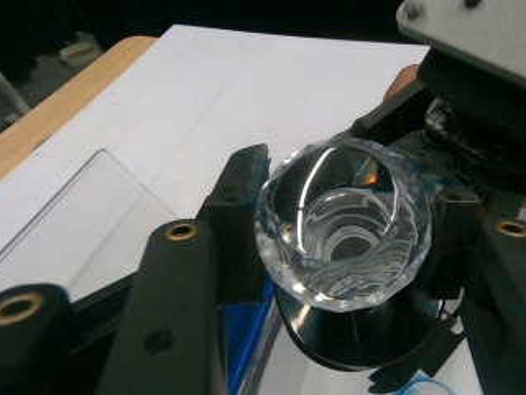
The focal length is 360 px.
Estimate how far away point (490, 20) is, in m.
0.09
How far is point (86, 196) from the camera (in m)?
0.21
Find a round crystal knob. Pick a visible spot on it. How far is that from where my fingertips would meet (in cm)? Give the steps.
Where the fingertips would meet: at (326, 182), depth ≈ 10.8 cm
Round crystal knob: at (342, 221), depth ≈ 8.7 cm
Ahead = object depth - fingertip depth = 8.7 - 10.8 = -2.1 cm
Right of the fingertips ≈ 0.3 cm
Down from the fingertips ≈ 1.0 cm
Straight-line distance = √(ahead² + right² + down²) = √((-2.1)² + 0.3² + 1.0²) = 2.3 cm
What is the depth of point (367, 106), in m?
0.38
